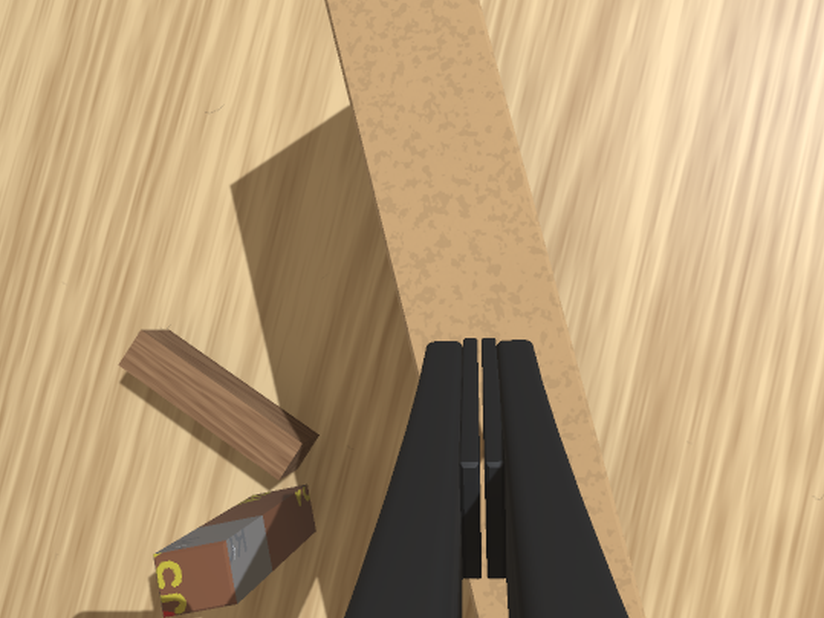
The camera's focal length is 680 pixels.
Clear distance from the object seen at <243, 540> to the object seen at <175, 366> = 0.6 cm
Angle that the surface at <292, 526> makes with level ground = 90°
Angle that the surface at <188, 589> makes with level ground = 0°
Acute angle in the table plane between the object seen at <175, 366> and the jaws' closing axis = 34°
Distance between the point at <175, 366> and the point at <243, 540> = 7.8 cm
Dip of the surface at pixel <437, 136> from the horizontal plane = 0°
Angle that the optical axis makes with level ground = 79°
